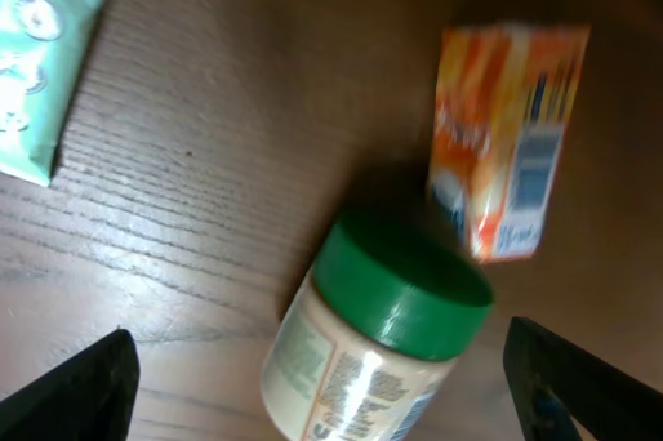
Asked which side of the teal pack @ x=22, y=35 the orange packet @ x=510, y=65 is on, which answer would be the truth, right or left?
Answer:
Right
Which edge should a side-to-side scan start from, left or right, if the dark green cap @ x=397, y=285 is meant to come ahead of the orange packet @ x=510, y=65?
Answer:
Left
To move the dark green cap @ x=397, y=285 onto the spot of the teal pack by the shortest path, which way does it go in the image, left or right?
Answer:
Left
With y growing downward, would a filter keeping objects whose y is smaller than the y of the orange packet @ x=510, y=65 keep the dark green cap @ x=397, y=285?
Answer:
No
